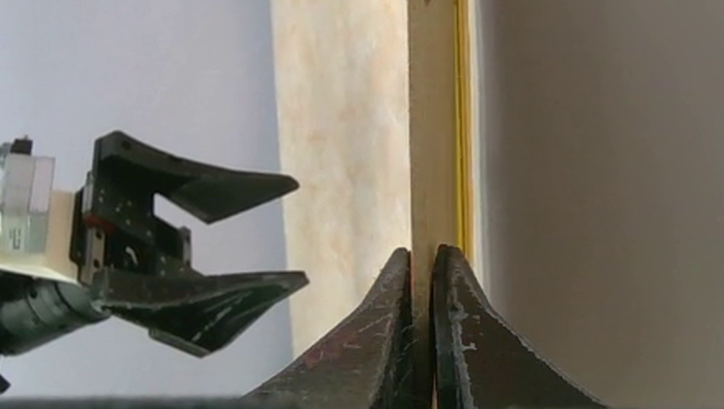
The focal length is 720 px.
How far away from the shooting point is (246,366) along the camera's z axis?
0.94m

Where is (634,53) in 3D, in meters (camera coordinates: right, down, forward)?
(0.115, -0.064, 0.288)

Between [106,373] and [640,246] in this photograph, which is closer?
[640,246]

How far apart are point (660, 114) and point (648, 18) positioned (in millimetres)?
40

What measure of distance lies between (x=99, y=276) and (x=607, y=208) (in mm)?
275

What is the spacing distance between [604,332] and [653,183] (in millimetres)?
78

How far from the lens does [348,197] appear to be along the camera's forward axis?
66.0cm

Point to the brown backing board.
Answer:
[429,10]

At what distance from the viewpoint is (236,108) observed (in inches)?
36.23

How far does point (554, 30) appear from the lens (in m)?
0.34

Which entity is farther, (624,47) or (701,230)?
(624,47)

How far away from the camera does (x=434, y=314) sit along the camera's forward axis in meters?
0.11

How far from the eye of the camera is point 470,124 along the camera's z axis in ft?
1.39

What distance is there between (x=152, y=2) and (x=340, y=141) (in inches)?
14.50

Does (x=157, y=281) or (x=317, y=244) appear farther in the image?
(x=317, y=244)

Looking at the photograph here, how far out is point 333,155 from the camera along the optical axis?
69.2 centimetres

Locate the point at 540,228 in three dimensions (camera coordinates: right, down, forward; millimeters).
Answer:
(94, 12, 367)

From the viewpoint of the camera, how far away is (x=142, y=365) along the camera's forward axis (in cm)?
89.8
